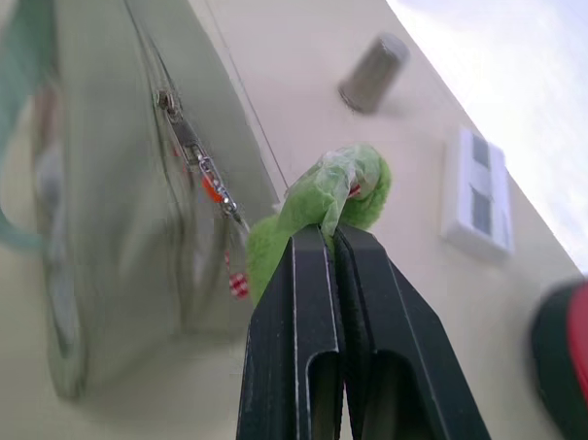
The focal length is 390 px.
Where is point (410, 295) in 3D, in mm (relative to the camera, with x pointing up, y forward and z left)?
(-13, 68, -21)

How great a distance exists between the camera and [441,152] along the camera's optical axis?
0.498m

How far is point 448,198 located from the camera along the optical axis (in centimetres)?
43.0

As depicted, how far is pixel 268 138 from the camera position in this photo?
0.384 m

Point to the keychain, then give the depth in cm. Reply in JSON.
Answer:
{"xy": [326, 193], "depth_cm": 9.4}

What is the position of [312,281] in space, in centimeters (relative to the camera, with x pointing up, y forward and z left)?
(-1.1, 6.7, -0.3)

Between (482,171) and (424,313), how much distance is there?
47.0cm

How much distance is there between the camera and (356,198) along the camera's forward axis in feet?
0.366

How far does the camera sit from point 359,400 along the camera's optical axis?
62mm

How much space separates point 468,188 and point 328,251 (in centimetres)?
40.6

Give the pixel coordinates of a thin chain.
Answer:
(209, 175)

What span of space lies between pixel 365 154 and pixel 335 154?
1.0cm

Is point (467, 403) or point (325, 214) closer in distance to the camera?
point (467, 403)

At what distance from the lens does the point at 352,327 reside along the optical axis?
64mm

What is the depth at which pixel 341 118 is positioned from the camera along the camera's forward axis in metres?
0.452

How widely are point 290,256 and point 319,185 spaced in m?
0.029

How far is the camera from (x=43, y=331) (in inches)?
8.08
